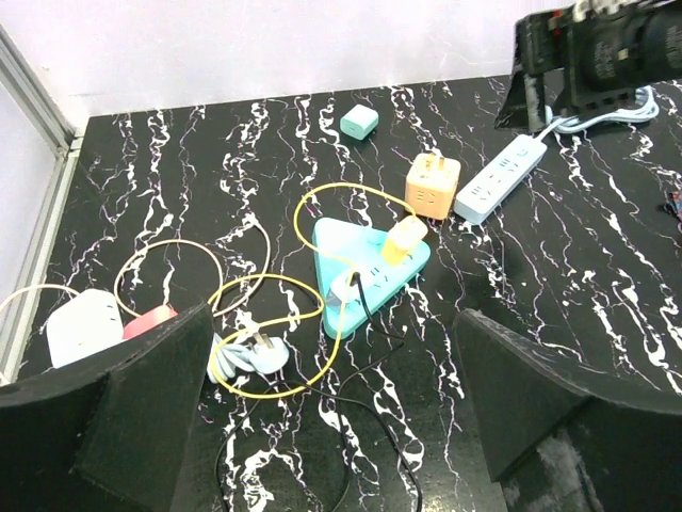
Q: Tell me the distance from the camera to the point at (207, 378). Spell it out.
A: forty-two centimetres
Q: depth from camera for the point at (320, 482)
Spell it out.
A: thirty-seven centimetres
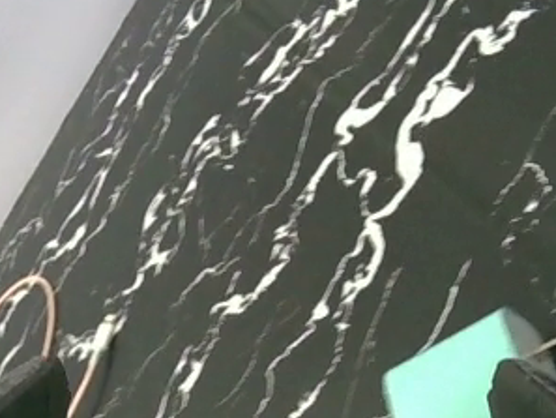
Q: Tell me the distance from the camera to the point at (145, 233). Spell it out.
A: forty-three centimetres
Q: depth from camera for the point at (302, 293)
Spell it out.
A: thirty-one centimetres
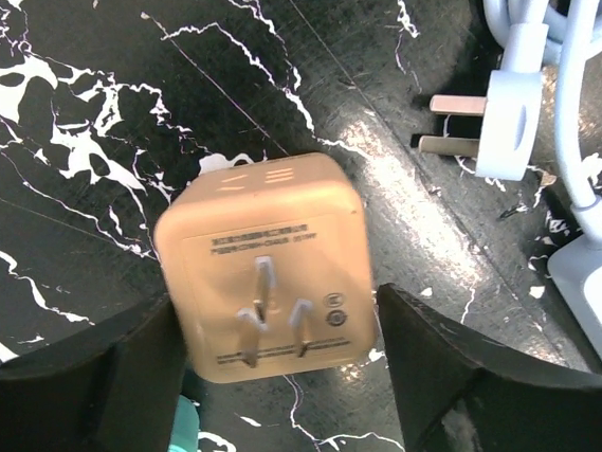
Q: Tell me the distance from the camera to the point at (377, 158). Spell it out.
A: sixteen centimetres
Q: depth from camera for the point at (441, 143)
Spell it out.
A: fifteen centimetres
